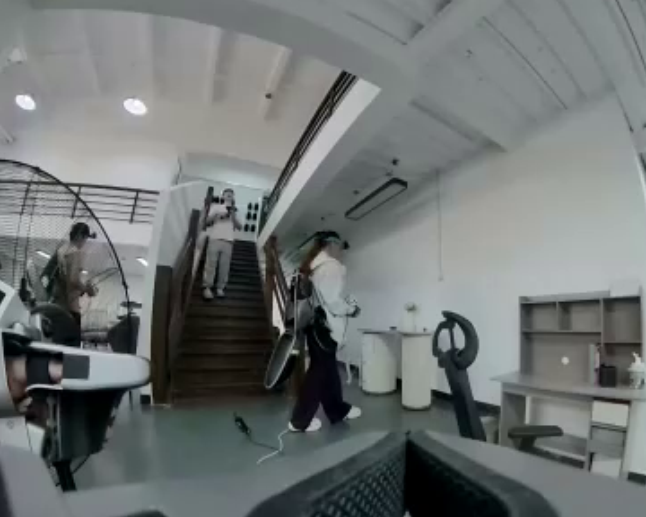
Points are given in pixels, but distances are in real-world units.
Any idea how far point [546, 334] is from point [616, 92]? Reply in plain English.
Approximately 2.03 m.
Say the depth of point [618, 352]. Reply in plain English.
Around 0.94 m.
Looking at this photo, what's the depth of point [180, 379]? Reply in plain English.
About 2.78 m.
